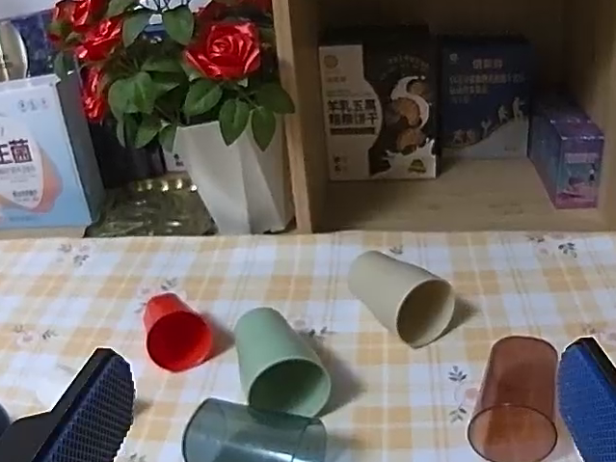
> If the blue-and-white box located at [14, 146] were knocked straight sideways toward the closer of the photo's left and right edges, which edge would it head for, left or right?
left
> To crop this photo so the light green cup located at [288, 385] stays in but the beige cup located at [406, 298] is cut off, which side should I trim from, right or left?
right
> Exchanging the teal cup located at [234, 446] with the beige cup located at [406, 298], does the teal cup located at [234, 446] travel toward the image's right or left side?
right
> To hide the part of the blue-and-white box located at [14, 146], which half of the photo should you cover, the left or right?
left
